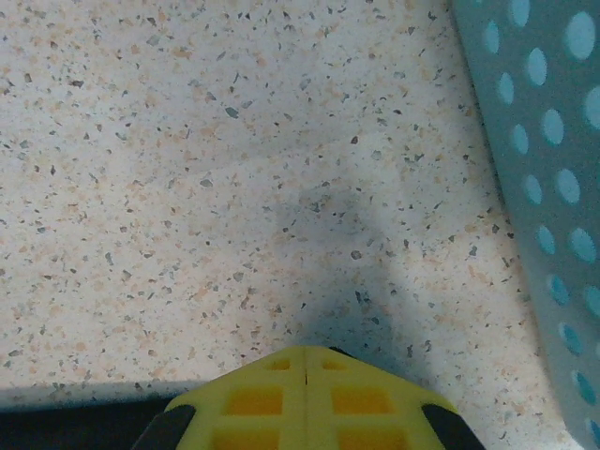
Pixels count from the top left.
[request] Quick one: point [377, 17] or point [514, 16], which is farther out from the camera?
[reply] point [377, 17]
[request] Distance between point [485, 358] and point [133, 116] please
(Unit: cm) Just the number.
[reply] 15.1
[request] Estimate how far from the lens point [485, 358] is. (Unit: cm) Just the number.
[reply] 12.8
